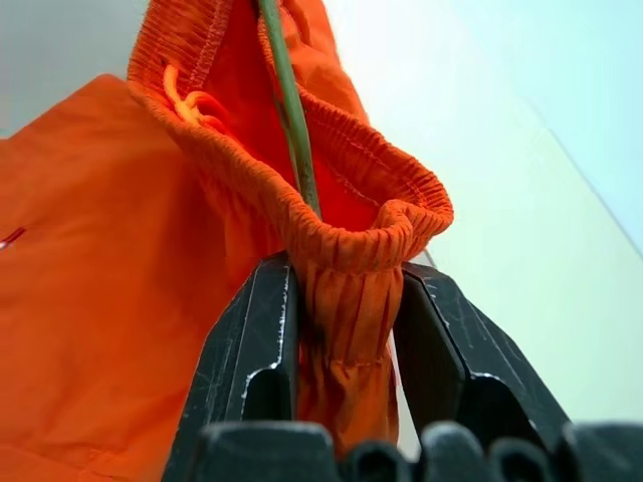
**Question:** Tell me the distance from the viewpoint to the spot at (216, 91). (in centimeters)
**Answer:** It's 13.0 centimeters away.

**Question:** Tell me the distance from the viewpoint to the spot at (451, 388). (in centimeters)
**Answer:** Somewhere near 6.2 centimeters.

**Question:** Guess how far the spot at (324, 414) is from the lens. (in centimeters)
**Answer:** 8.2 centimeters, roughly.

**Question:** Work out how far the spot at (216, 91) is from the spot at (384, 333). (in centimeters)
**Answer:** Looks like 9.7 centimeters.

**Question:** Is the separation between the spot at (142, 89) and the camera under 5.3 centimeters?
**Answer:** no

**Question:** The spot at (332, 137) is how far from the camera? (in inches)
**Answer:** The spot at (332, 137) sits about 4.1 inches away.

